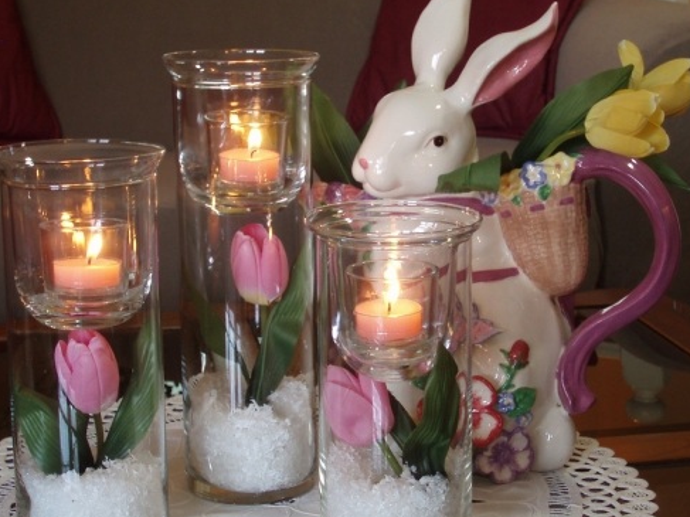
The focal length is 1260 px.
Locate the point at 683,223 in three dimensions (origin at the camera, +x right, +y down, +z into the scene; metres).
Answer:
(0.54, -0.06, 1.97)

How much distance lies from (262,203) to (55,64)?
5.82 feet

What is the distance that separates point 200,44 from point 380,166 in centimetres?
167

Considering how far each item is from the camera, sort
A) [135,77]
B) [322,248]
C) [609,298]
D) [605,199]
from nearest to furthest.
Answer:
[322,248] → [609,298] → [605,199] → [135,77]

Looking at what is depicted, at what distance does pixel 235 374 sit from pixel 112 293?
0.12m

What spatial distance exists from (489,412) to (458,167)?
0.16m

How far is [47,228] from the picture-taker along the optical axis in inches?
26.2

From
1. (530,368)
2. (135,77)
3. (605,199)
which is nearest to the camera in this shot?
(530,368)

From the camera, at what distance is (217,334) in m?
0.77

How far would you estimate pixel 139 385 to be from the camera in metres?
0.69

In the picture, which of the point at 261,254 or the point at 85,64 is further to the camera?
the point at 85,64

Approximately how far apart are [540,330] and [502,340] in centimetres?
3

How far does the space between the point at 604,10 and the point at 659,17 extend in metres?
0.20

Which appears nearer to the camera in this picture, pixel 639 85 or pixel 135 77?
pixel 639 85

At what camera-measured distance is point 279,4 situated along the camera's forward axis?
2435mm

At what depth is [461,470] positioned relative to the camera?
0.68 metres

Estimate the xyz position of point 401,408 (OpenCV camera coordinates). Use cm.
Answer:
(3, 8, 66)

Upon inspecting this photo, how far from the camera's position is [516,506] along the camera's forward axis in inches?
30.6

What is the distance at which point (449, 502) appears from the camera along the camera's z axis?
0.67m

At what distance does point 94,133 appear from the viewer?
2.42 metres

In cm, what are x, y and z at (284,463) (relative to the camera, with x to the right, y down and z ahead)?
(-4, 13, 77)

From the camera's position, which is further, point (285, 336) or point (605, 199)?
point (605, 199)

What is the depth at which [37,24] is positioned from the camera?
243 centimetres
